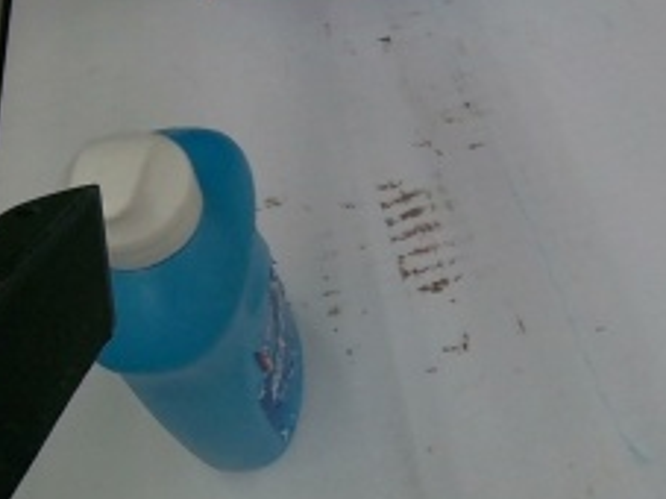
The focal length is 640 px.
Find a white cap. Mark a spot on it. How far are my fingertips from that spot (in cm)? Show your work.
Where the fingertips would meet: at (398, 221), depth ≈ 11.2 cm
White cap: at (139, 168), depth ≈ 14.4 cm
Ahead = object depth - fingertip depth = 14.4 - 11.2 = 3.2 cm
Right of the fingertips ≈ -5.6 cm
Down from the fingertips ≈ -1.0 cm
Straight-line distance = √(ahead² + right² + down²) = √(3.2² + (-5.6)² + (-1.0)²) = 6.5 cm
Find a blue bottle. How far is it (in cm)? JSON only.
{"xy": [203, 347], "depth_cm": 16.4}
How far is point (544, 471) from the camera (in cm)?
28.3
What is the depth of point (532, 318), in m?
0.322
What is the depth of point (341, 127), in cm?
39.2
